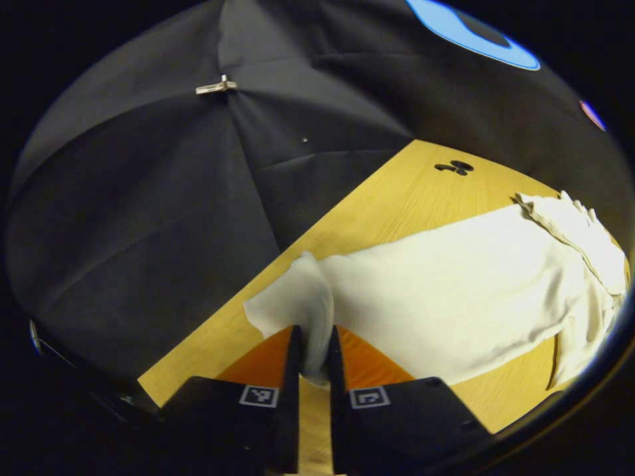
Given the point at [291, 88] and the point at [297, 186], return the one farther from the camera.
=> the point at [297, 186]
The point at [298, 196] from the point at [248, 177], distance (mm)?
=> 146 millimetres
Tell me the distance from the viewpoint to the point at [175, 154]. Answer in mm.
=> 330 millimetres
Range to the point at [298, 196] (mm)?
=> 549 millimetres
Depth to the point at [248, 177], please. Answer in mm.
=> 465 millimetres
